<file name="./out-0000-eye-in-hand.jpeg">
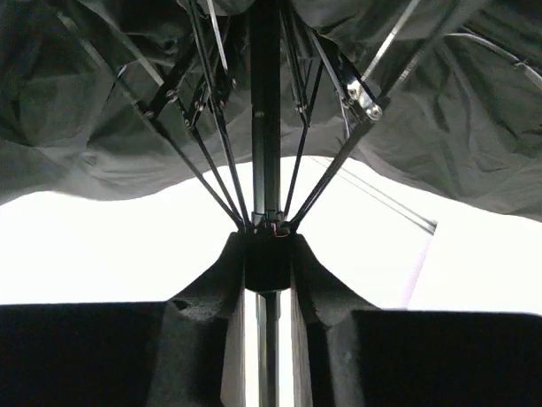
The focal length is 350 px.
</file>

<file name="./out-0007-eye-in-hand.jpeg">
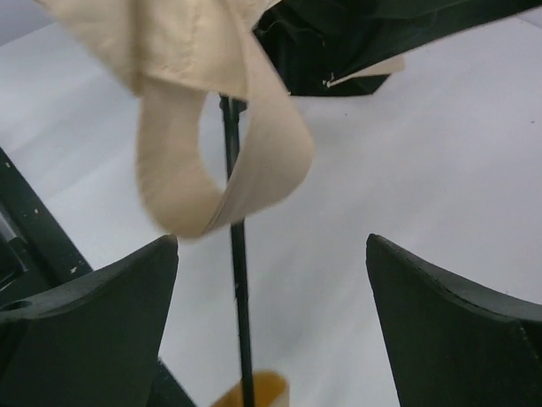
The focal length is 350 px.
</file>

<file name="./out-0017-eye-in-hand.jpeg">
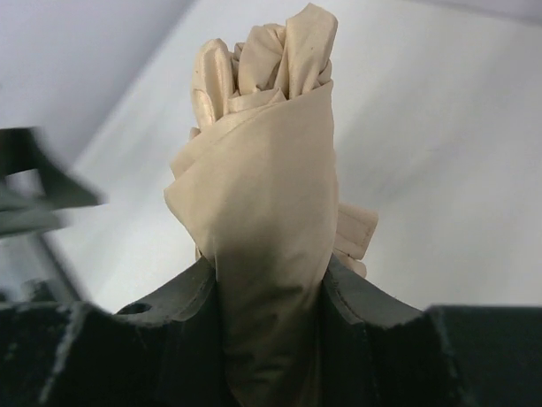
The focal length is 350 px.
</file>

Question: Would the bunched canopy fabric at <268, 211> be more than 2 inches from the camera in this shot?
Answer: yes

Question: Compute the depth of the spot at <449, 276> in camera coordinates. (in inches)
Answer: approx. 15.3 inches

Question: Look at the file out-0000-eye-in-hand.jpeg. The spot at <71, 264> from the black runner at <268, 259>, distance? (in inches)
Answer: approx. 28.4 inches

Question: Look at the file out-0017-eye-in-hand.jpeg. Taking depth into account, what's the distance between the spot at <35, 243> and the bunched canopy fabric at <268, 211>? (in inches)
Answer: approx. 31.9 inches

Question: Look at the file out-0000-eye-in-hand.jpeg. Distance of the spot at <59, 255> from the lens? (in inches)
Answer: approx. 28.0 inches

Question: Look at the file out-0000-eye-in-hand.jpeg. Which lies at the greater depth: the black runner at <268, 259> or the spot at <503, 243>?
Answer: the spot at <503, 243>

